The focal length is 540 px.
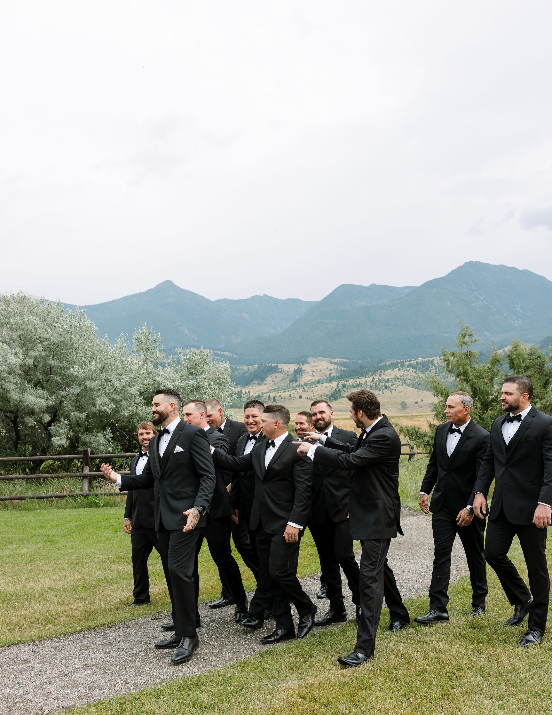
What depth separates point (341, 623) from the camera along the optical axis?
5.82 m

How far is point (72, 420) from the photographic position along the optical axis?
68.3 feet

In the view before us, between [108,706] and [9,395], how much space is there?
696 inches

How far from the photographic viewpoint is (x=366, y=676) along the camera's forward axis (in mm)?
4152

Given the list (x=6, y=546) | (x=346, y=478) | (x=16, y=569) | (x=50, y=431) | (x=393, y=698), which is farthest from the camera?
(x=50, y=431)

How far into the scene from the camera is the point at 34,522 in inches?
482

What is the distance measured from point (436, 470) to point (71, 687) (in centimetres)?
420

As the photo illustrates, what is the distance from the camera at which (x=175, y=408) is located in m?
5.35

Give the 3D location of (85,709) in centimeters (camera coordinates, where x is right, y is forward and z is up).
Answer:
(-138, 390, -256)

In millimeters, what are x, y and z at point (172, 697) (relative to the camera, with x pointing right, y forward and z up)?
(-768, 3998, -2533)

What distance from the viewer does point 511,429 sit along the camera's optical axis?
203 inches

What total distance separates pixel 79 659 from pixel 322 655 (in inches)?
89.5

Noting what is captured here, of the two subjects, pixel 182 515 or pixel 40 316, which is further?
pixel 40 316

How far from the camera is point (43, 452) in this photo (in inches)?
832

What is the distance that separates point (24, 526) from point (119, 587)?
5656 mm

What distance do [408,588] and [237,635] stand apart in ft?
9.01

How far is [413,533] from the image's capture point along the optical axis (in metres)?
11.2

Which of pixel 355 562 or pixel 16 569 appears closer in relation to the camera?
pixel 355 562

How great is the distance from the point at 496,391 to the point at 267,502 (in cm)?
2977

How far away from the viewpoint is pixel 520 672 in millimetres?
4102

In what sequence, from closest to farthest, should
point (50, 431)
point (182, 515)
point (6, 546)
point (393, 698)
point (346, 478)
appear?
point (393, 698)
point (182, 515)
point (346, 478)
point (6, 546)
point (50, 431)

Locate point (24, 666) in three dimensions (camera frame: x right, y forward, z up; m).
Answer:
(-2.29, 4.89, -2.81)

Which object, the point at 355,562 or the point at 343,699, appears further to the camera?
the point at 355,562
